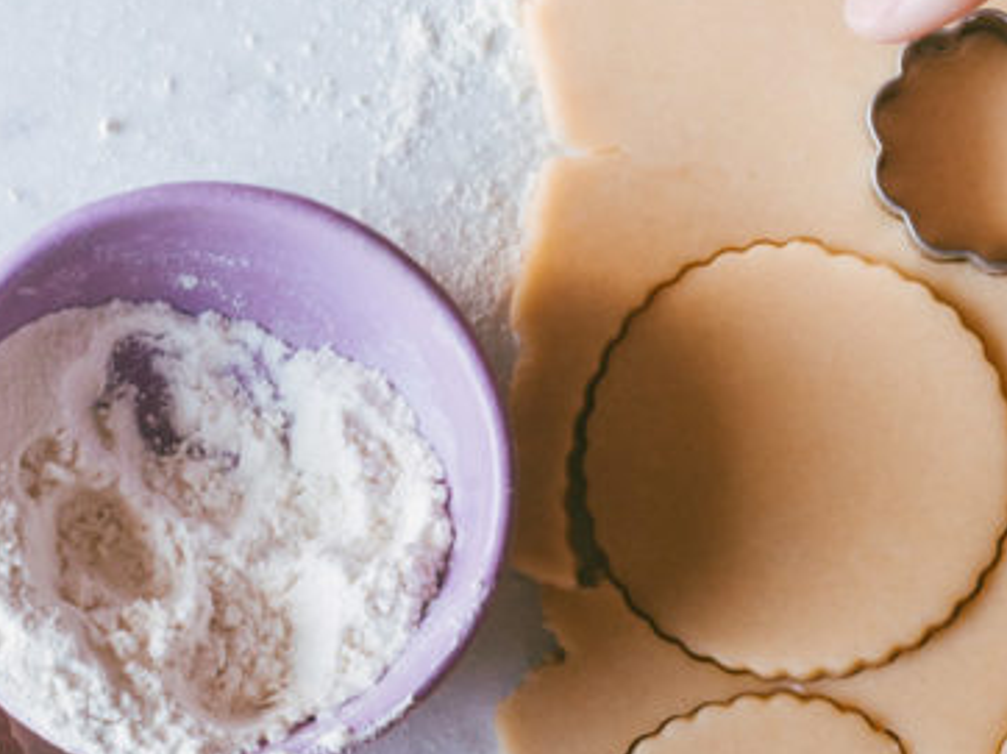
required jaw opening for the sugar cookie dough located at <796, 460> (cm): 7.6
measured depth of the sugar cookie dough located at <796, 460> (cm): 55.0
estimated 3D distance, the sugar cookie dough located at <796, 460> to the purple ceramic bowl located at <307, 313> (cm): 9.0
